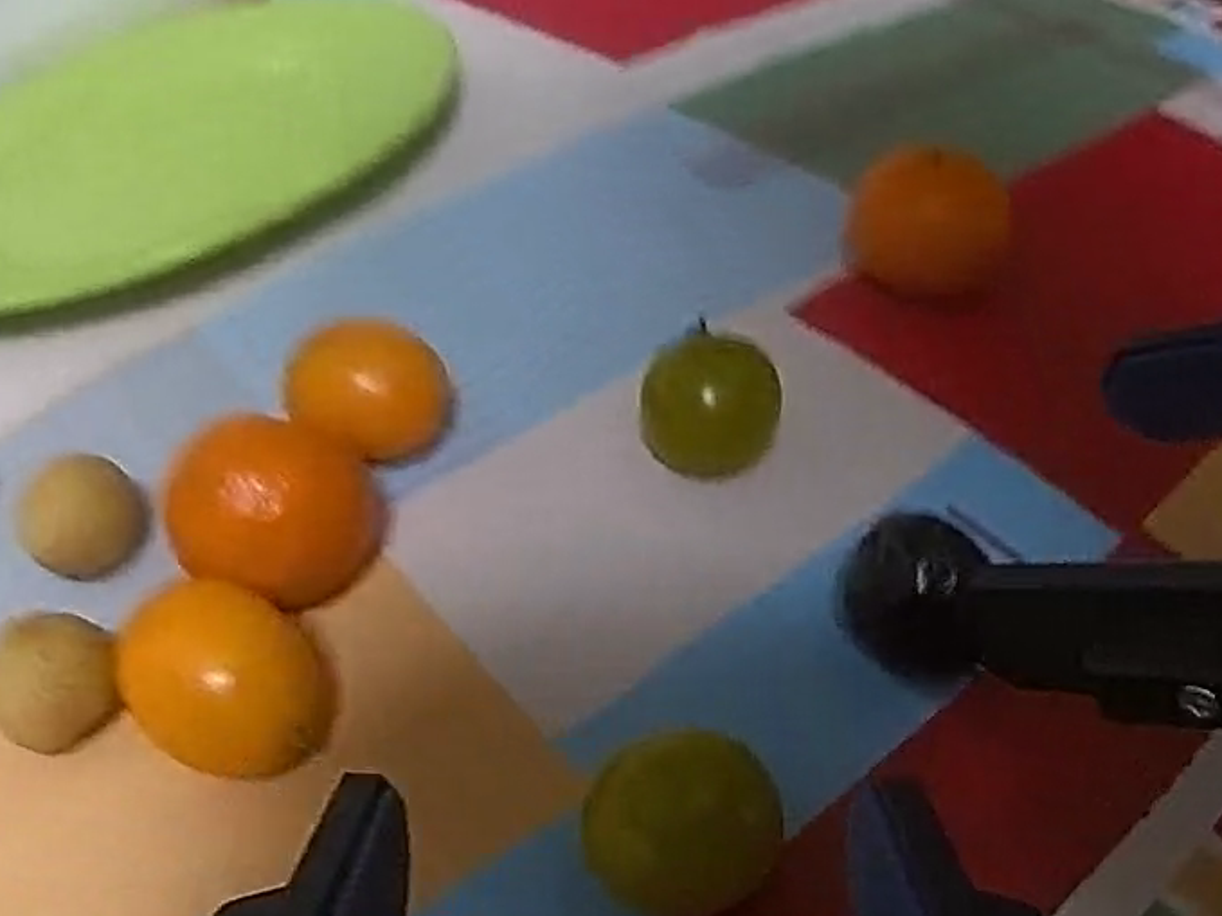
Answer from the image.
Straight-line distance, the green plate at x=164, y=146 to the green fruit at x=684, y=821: 32.6 centimeters.
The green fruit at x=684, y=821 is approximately 2.8 centimeters in width.
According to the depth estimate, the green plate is 35.9 centimeters from the camera.
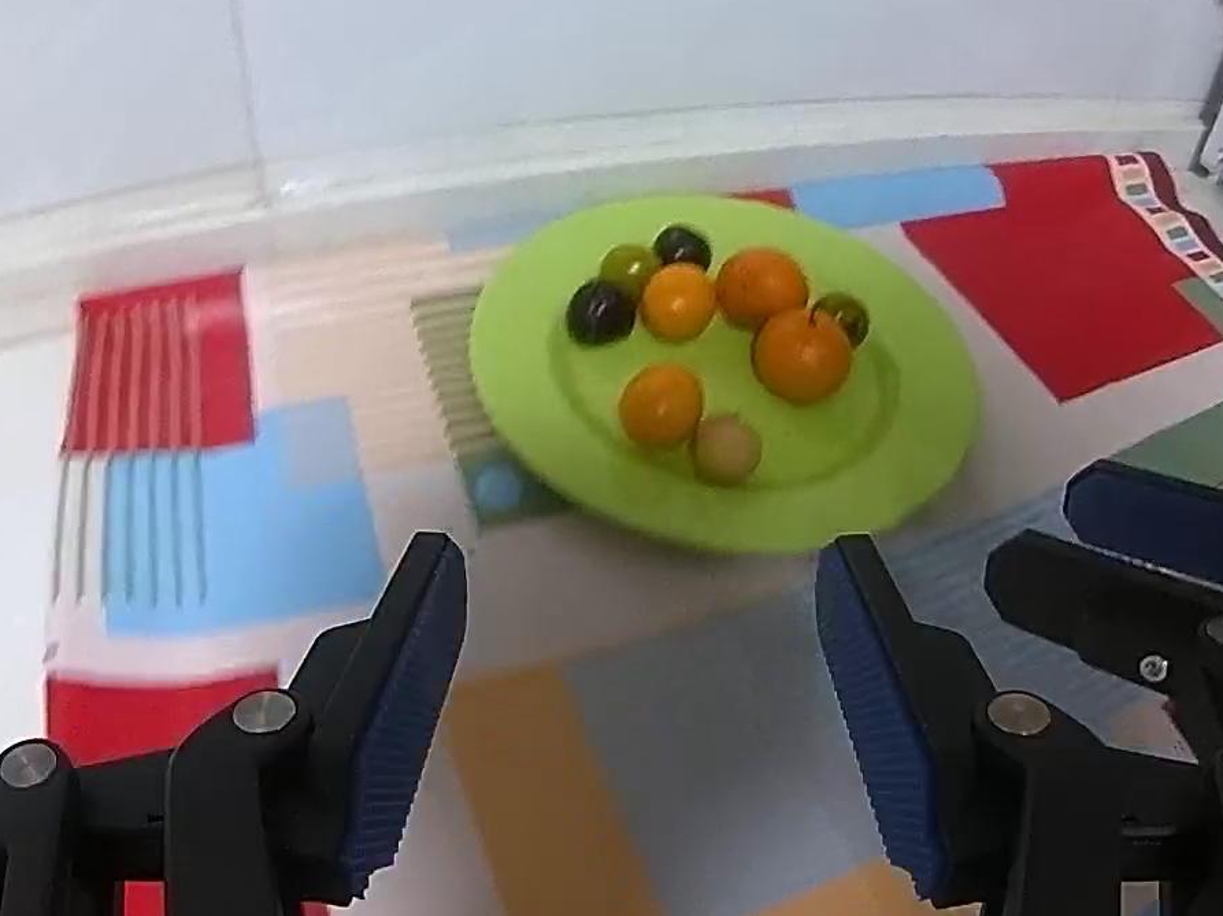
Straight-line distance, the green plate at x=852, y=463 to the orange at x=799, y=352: 5.0 centimeters.
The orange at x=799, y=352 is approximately 4.1 centimeters in width.
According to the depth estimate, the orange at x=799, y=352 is 33.8 centimeters from the camera.
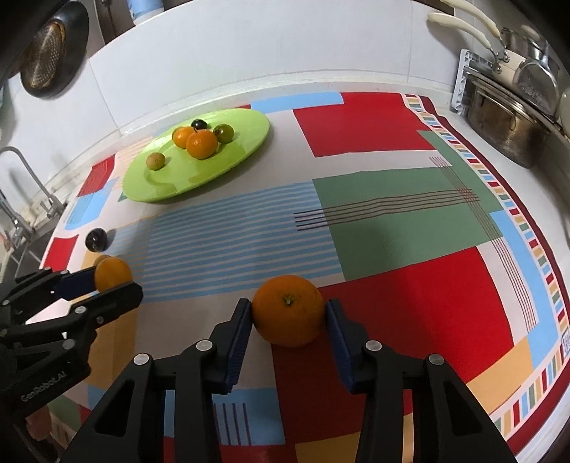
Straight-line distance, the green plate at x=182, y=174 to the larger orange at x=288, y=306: 21.8 centimeters.
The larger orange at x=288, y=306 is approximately 3.8 centimeters in width.
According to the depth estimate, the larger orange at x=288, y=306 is 10.6 centimeters from the camera.
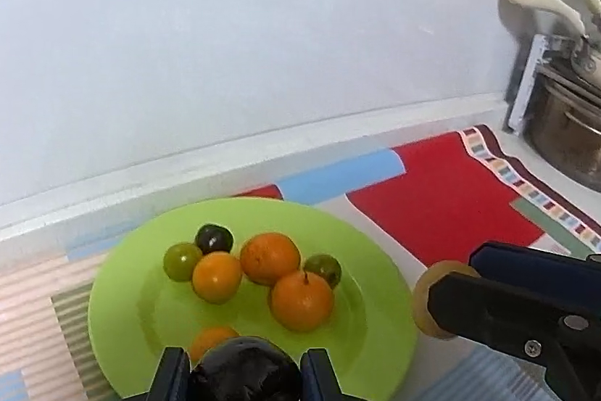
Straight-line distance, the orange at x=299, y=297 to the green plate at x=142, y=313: 10.4 centimeters.
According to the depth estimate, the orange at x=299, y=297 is 27.5 centimeters from the camera.
